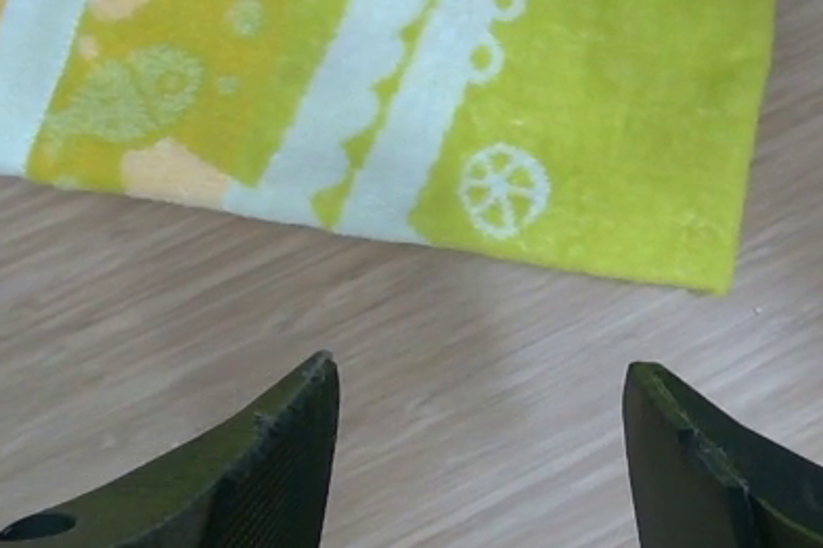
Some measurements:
Which way is the yellow towel at column 275, row 19 from the fingertips, left or right, and how far (mm)? Tell me briefly. Around 70 mm left.
What is the distance between the camera and the yellow towel at column 275, row 19 (mm)? Tell me briefly. Approximately 264 mm.
